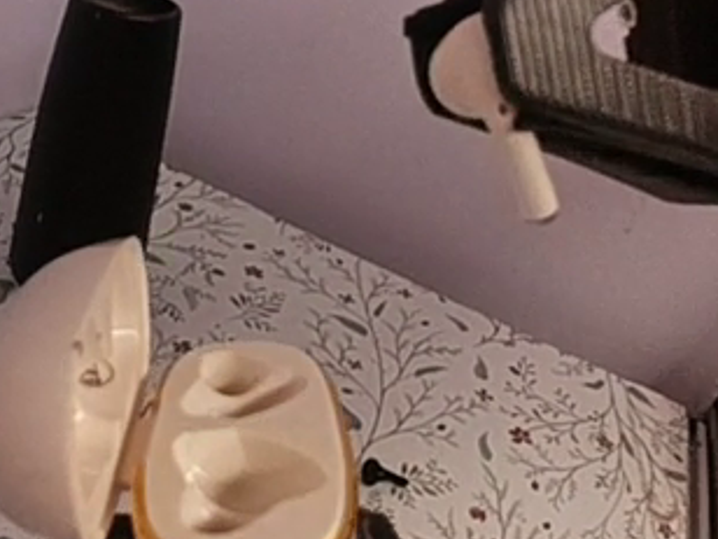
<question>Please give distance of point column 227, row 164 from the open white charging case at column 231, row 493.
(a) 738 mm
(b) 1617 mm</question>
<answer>(a) 738 mm</answer>
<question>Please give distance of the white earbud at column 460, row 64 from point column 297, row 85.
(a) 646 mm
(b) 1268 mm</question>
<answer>(a) 646 mm</answer>
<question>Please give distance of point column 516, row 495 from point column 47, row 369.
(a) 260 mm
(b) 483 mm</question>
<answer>(b) 483 mm</answer>
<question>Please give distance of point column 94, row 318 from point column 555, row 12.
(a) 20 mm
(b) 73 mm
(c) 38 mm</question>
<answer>(b) 73 mm</answer>
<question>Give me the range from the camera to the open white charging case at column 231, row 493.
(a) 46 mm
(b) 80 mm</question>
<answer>(b) 80 mm</answer>
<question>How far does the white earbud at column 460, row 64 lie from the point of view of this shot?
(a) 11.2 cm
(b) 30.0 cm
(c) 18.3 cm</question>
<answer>(a) 11.2 cm</answer>
